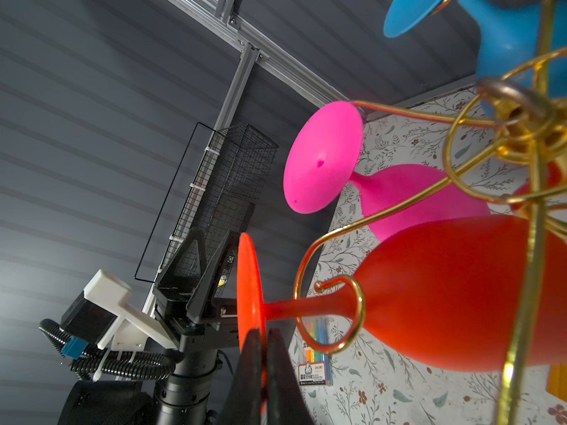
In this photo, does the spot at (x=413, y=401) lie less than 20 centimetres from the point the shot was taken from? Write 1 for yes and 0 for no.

0

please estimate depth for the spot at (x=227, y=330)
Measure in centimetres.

20.9 centimetres

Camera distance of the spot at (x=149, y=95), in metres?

0.512 metres

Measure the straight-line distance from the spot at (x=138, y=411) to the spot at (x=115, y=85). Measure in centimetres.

55.6 centimetres

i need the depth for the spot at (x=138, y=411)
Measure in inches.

8.4 inches

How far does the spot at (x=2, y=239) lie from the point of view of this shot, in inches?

16.5 inches

